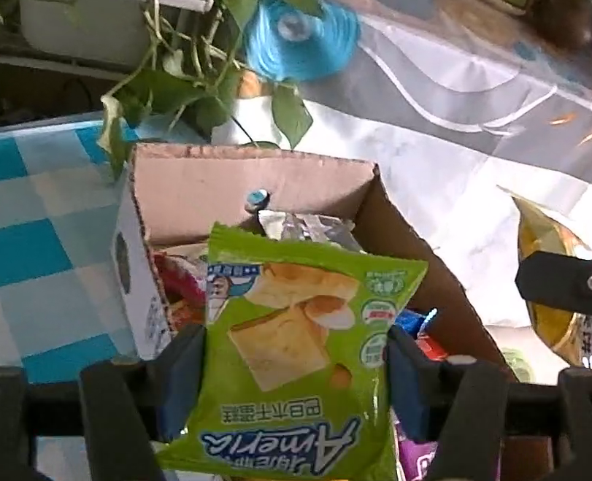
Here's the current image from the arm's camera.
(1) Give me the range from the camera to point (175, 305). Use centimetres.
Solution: 29.5 cm
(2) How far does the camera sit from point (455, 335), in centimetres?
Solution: 34.4 cm
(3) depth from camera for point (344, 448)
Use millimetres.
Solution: 132 mm
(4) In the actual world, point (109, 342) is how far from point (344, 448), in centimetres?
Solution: 21.0 cm
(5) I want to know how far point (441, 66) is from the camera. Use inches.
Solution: 19.2 in
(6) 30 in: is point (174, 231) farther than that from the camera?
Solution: no
